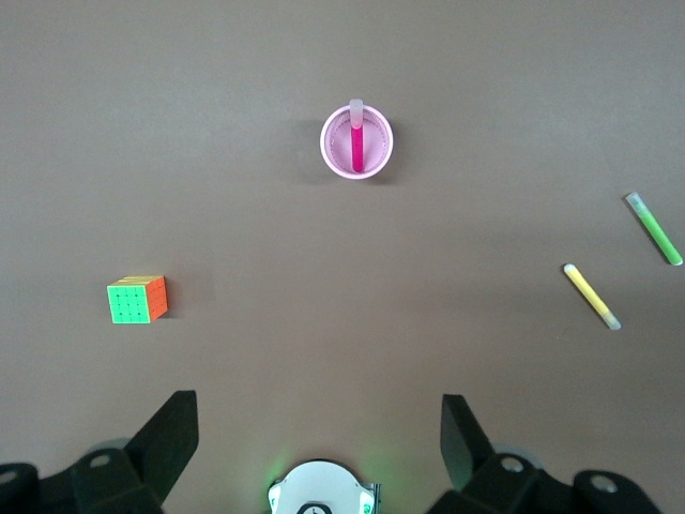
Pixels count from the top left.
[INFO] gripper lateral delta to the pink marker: Right by 2.2 cm.
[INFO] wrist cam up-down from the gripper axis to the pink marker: Up by 21.7 cm.
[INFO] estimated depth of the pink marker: 48.5 cm.
